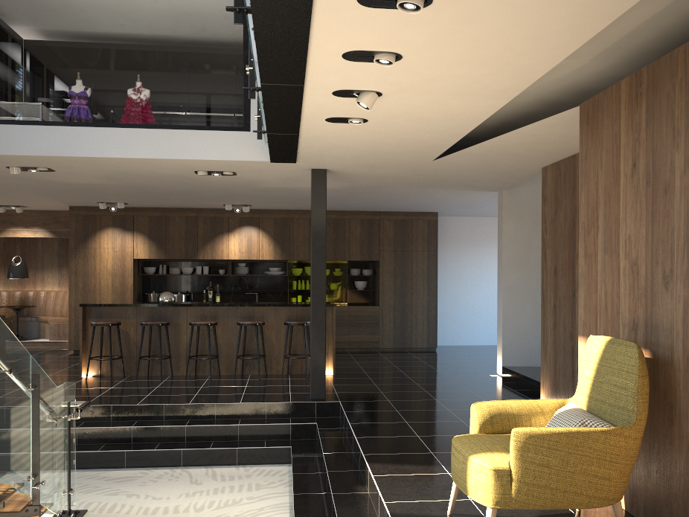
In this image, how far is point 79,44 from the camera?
29.6 meters

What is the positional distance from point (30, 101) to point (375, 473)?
1147 inches

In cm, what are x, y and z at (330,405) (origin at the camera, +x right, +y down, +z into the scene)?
(-16, 169, 753)

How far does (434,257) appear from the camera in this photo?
1280 cm

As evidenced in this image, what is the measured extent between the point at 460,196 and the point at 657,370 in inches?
269

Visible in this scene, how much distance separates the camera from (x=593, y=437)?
3.32 m

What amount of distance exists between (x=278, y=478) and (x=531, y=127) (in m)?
4.04

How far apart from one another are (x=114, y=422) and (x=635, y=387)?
566 centimetres

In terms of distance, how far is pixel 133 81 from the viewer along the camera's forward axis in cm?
3020

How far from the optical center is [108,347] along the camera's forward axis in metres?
9.41

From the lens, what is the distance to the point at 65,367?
10.2m

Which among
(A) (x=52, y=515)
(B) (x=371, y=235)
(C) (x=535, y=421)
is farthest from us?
(B) (x=371, y=235)

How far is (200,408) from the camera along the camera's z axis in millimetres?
7400

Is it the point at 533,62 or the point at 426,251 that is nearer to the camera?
the point at 533,62

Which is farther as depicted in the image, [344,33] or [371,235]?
[371,235]

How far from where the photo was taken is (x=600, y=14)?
10.3 ft

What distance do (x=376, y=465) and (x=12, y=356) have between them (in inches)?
106

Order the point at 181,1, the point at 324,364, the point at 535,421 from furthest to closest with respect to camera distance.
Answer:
1. the point at 181,1
2. the point at 324,364
3. the point at 535,421

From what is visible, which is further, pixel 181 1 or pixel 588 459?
pixel 181 1

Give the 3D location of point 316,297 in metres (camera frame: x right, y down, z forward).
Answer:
(-0.32, 0.46, 7.69)

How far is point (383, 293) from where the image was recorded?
12.7 metres

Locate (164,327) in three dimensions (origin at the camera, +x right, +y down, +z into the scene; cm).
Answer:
(-257, 99, 949)

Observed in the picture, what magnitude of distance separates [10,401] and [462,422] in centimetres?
402
